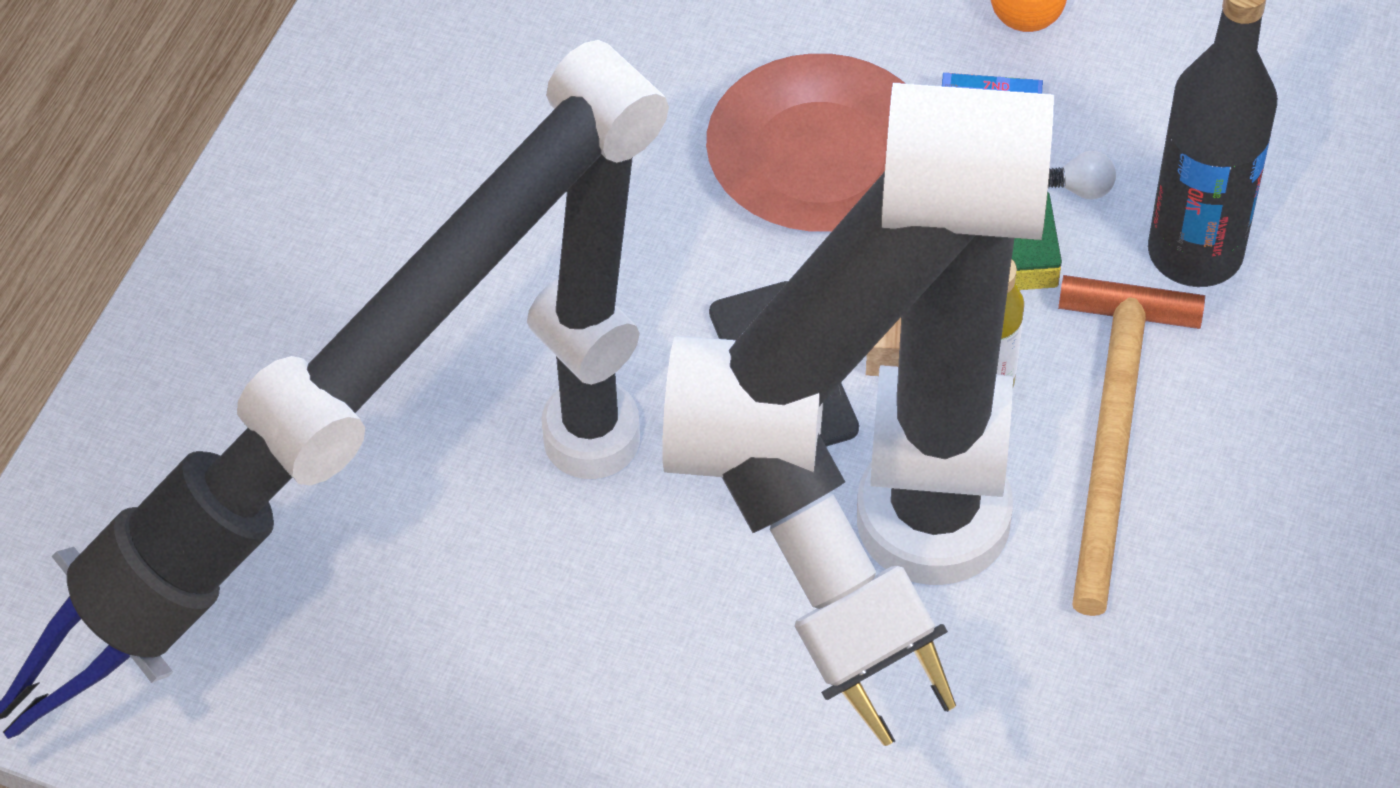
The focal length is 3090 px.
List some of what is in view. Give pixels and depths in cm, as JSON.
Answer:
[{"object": "bottle", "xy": [1214, 154], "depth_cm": 227.8}, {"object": "hammer", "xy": [1116, 412], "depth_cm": 231.7}]

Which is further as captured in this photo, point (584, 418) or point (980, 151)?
point (584, 418)

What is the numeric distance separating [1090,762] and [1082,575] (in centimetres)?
14.2

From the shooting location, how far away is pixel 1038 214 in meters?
1.794

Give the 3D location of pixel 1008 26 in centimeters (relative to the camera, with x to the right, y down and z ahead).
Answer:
(25.4, -30.3, 255.0)

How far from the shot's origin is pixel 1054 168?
8.141 ft

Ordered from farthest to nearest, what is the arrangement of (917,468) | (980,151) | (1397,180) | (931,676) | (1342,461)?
(1397,180)
(1342,461)
(917,468)
(931,676)
(980,151)

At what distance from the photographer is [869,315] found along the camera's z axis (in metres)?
1.854

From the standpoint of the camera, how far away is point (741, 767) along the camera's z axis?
85.92 inches

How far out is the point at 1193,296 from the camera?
2376 mm

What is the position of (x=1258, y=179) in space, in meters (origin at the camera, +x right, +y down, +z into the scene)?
(0.420, -0.161, 2.328)

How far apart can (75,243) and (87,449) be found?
1.034 m

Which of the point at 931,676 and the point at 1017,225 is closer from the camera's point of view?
the point at 1017,225

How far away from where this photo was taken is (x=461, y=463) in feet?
7.645

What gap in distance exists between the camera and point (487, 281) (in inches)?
95.51

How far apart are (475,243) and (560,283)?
202mm

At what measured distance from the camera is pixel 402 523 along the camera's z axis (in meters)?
2.301

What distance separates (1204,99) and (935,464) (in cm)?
34.5
